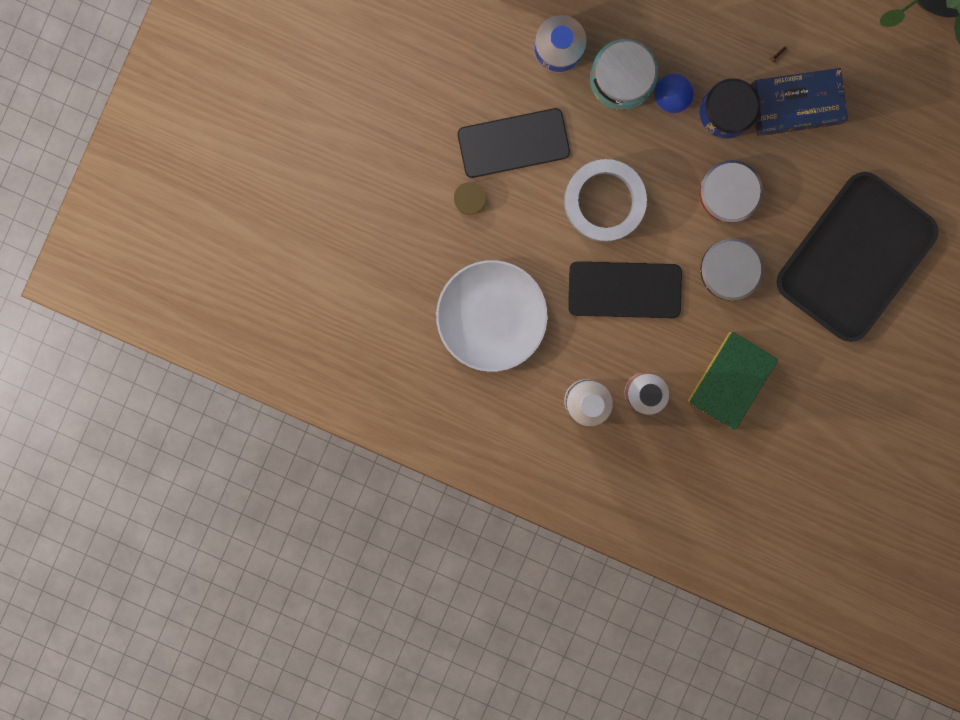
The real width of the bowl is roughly 15 cm.
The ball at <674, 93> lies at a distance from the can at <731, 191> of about 16 cm.
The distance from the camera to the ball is 380 cm.
